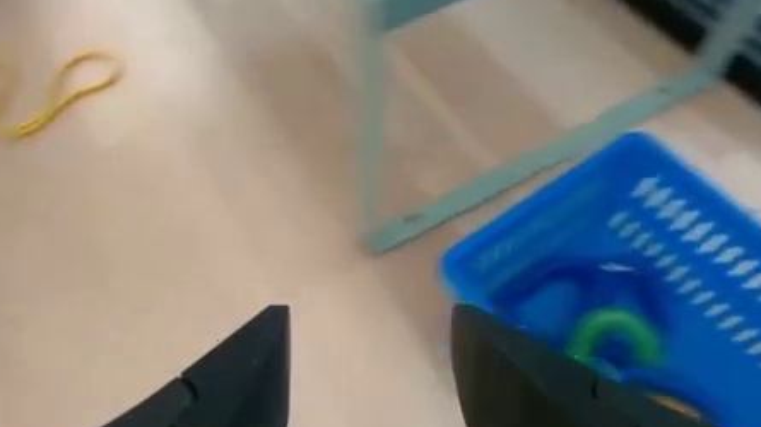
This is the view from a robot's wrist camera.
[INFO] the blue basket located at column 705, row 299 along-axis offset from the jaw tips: 0.12 meters
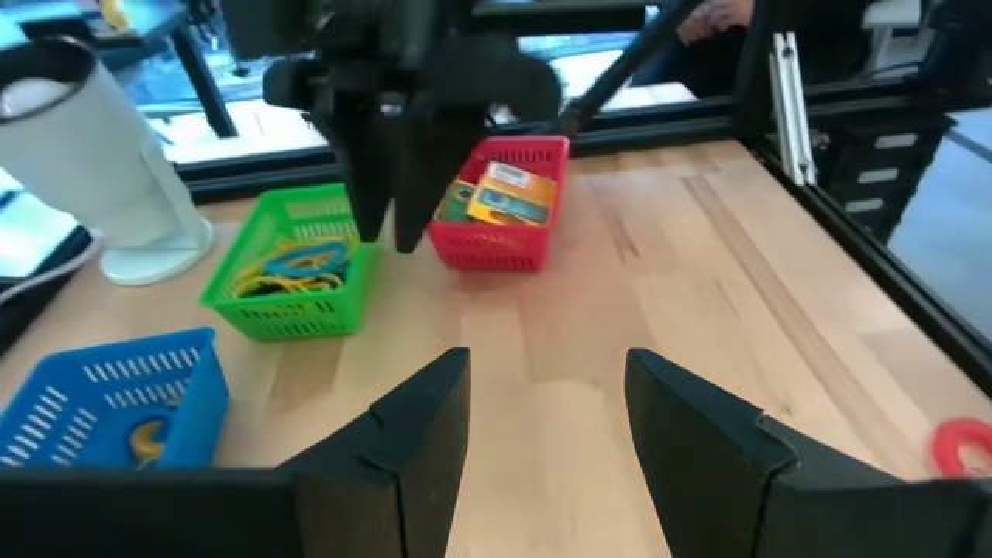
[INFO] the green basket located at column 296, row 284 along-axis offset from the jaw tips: 0.26 meters
